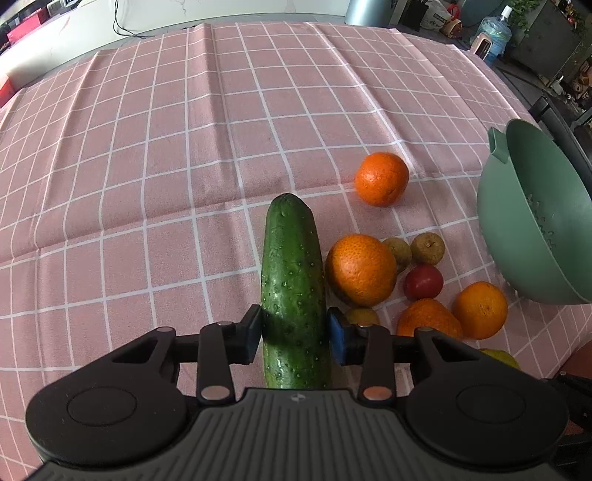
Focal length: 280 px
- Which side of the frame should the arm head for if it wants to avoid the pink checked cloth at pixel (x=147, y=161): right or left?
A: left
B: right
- B: right
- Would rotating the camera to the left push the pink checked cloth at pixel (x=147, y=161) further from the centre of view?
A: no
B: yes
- A: no
